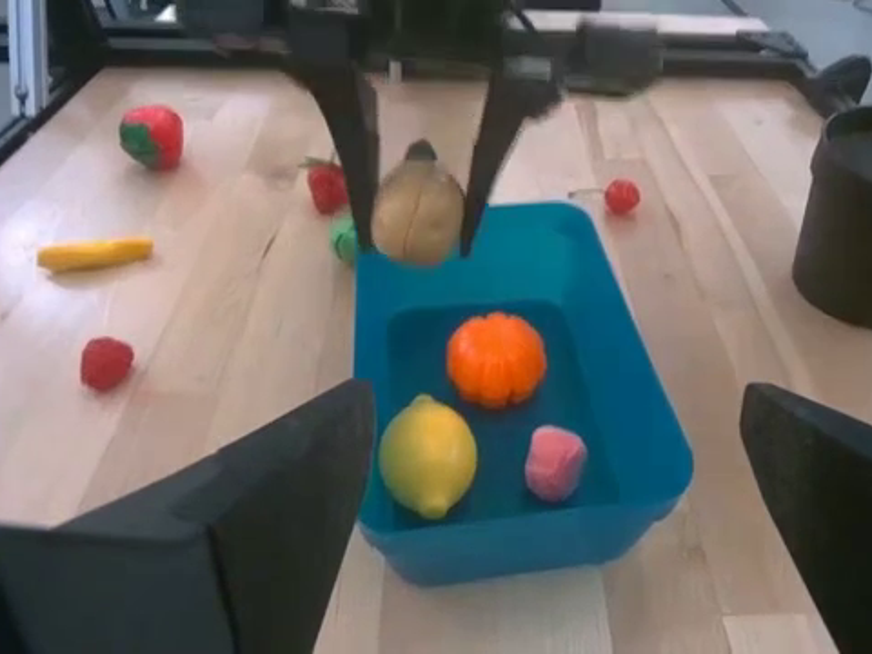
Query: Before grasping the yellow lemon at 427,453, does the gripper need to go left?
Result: yes
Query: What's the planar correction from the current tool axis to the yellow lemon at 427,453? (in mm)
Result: It's 41mm left and 82mm down in the gripper's frame.
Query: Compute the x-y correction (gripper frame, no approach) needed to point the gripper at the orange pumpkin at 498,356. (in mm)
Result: Shift 11mm left and 63mm down.
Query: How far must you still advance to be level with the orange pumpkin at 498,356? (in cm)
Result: 17.6cm more.
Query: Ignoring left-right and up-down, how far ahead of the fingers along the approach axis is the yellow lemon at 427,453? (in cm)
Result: The yellow lemon at 427,453: 11.9cm.
